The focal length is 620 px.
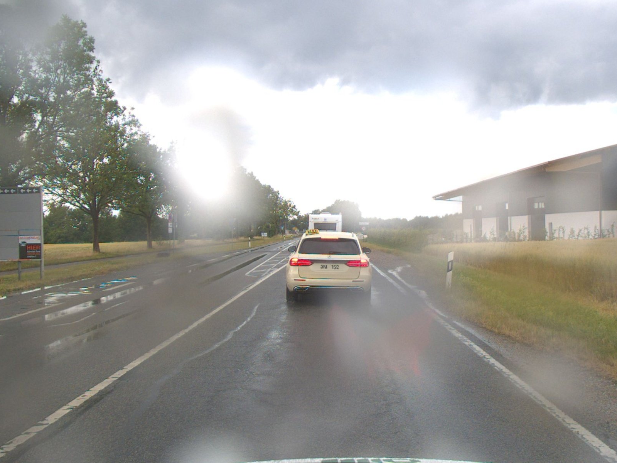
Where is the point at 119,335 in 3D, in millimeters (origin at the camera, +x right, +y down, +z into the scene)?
(-2806, 1471, 9426)

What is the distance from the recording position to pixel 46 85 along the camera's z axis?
33.5 m

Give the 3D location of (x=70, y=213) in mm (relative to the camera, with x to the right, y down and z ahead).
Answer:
(-17164, -1261, 45789)

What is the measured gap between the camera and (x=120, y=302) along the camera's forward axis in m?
14.3

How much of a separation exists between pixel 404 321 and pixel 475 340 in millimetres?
1836

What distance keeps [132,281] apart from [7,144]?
45.4 feet

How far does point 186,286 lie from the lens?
18.1m

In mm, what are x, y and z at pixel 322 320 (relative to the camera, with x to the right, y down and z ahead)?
(234, 1423, 10508)

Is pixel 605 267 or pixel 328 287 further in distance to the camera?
pixel 605 267

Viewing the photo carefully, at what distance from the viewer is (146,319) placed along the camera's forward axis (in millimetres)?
11035

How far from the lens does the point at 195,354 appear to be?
25.2 ft

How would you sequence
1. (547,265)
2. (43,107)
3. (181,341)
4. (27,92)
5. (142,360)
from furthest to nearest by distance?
(43,107), (27,92), (547,265), (181,341), (142,360)

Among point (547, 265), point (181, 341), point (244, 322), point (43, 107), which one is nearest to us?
point (181, 341)

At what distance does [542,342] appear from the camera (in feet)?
26.3

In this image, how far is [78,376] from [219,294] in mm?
8188

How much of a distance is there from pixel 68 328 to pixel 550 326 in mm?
7681

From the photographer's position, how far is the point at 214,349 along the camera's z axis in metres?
7.96

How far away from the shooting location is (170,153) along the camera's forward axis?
63.2 meters

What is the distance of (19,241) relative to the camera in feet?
77.6

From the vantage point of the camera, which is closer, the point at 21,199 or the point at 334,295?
the point at 334,295

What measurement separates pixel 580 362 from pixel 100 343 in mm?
6186

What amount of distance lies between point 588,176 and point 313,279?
51.3 metres

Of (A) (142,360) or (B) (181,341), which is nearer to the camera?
(A) (142,360)
